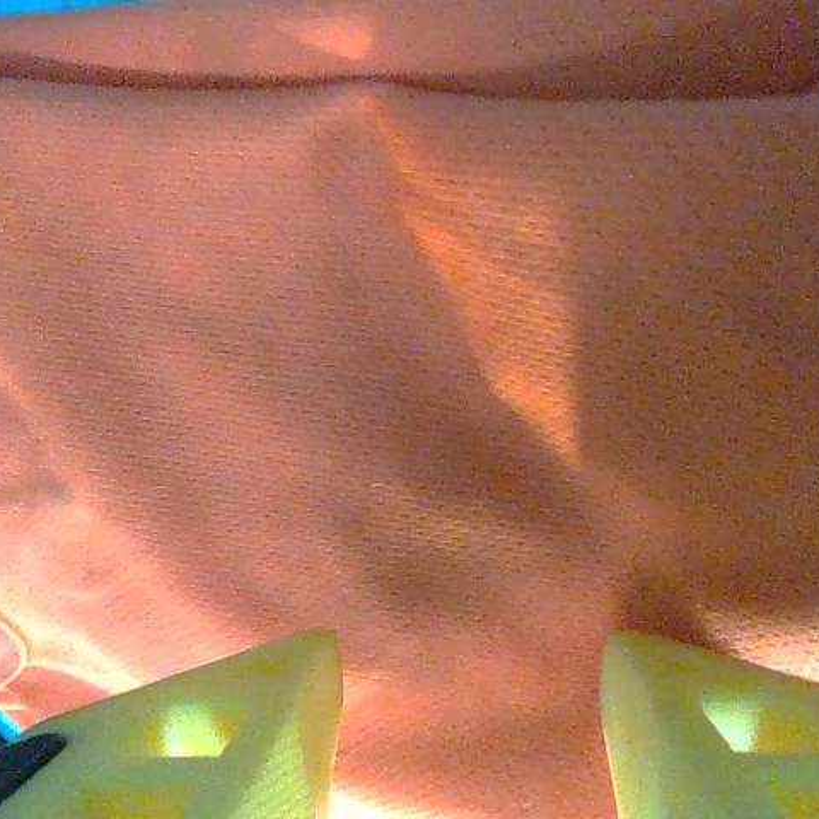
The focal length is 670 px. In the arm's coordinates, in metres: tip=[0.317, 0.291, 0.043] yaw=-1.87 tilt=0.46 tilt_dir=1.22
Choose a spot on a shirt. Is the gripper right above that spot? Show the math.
Shirt: pixel (458, 342)
Going straight down, the gripper lands at: (500, 616)
Gap right in the picture ≈ -0.010 m
Gap up in the picture ≈ 0.041 m
Picture right, in the arm's axes = (cos(yaw), sin(yaw)) = (cos(-1.87), sin(-1.87)) = (-0.295, -0.956)
Picture up, in the arm's axes = (-sin(yaw), cos(yaw)) = (0.956, -0.295)
Move = gap right × picture right + gap up × picture up = -0.010 × (-0.295, -0.956) + 0.041 × (0.956, -0.295) = (0.042, -0.003) m
Goal = tip + move = (0.317, 0.291) + (0.042, -0.003) = (0.359, 0.288) m
Length of the move = √(0.042² + (-0.003)²) = 0.042 m
Lined up (within 0.02 m)? 0.042 ≥ 0.02, so no
